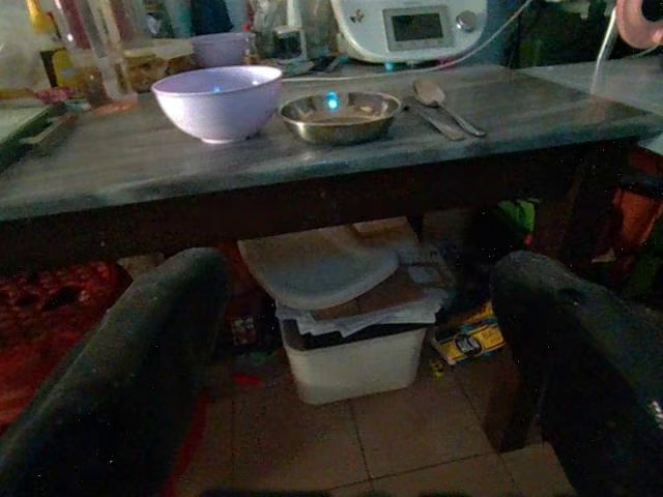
Q: how much further back is the spoon near (430, 93) compared to the dark grey table near (125, 175)
A: 0.145 m
Q: Range to the shallow metal bowl near (341, 114)?
A: 0.527 m
Q: Could you work out the distance between the spot at pixel (430, 295) and the purple bowl near (217, 98)?
A: 0.646 m
Q: Checking: how far is the white bin near (352, 351) from my camera right now?
A: 0.924 m
Q: The purple bowl near (217, 98) and the spot at pixel (448, 401): which is further from the camera?
A: the spot at pixel (448, 401)
